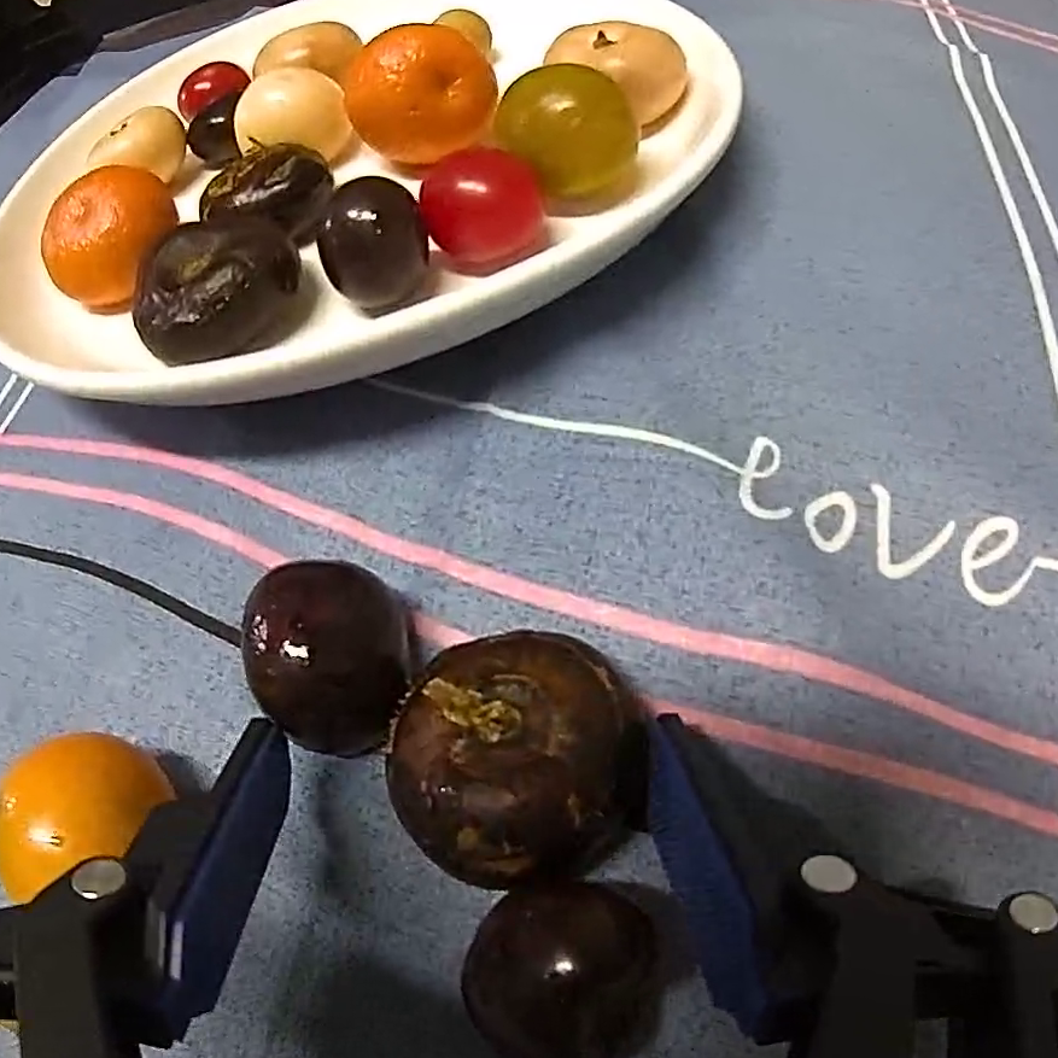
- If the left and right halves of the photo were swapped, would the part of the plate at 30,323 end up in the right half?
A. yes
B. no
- A. yes
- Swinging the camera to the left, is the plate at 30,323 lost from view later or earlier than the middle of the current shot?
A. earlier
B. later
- B. later
